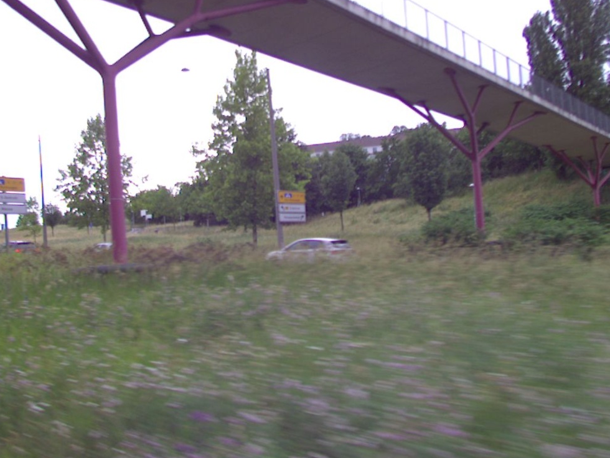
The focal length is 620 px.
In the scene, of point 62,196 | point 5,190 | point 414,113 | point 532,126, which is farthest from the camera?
point 62,196

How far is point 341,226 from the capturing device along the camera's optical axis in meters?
65.5

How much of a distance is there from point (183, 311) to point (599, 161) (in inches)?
1947

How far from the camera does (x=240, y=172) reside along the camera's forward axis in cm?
3872

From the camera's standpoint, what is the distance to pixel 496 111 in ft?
103

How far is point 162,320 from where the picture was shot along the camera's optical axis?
662 cm

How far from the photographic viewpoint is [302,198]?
36.3 meters

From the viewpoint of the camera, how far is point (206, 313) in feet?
22.4

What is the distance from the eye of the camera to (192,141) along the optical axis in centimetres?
3855

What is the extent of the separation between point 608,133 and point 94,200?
3875 centimetres

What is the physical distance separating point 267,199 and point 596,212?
2281 cm

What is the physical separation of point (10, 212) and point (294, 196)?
1514cm

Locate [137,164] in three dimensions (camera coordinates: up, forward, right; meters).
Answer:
(5.51, 54.08, -14.74)

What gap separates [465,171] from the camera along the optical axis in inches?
2585

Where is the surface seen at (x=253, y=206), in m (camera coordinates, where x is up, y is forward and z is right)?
(1.42, 40.99, -3.42)

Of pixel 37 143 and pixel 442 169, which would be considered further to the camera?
pixel 37 143

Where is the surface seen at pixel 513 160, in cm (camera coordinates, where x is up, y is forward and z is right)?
(734, 7058, 2308)

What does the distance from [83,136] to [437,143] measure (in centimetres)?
2976

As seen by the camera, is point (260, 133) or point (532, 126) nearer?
point (532, 126)

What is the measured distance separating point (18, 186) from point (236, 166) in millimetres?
13338

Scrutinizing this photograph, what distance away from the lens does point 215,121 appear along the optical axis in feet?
130

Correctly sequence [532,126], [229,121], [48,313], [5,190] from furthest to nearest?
[229,121], [532,126], [5,190], [48,313]

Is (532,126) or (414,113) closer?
(414,113)
